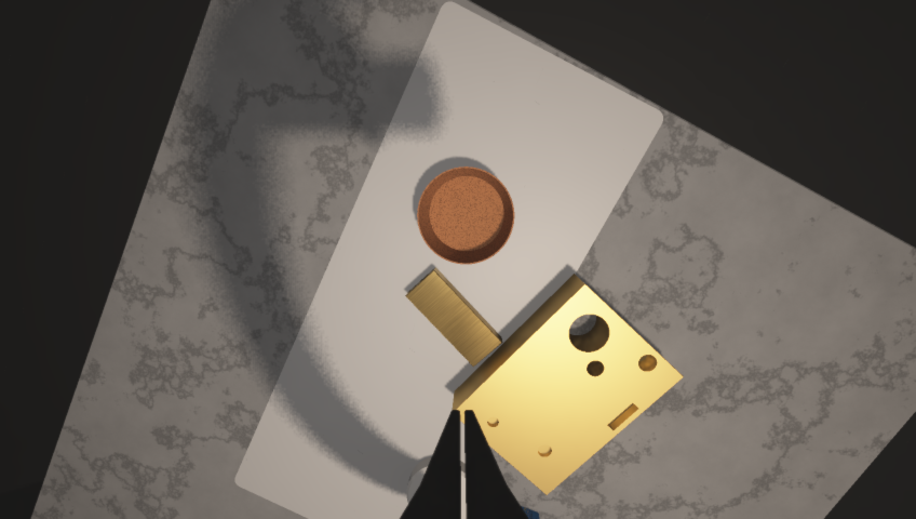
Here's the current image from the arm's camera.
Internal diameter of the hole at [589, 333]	43 millimetres
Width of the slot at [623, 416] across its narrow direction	10 millimetres
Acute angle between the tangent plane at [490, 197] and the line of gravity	89 deg
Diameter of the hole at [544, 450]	16 millimetres
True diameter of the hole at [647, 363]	20 millimetres
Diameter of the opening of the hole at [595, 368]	19 millimetres
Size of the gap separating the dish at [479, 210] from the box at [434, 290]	24 millimetres
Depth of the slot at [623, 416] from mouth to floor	11 millimetres
